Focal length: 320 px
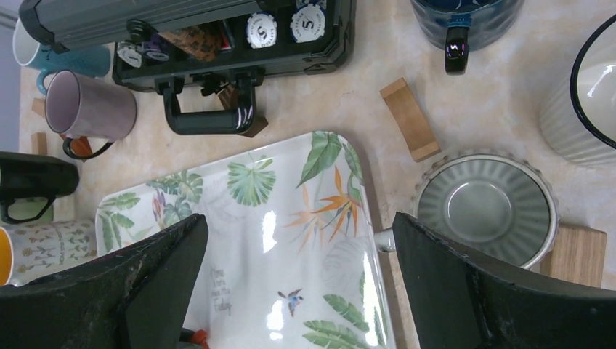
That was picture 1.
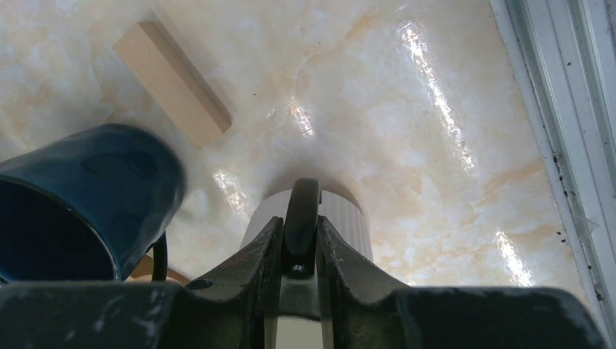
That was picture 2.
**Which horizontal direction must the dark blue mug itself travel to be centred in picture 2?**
Right

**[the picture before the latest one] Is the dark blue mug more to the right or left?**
Right

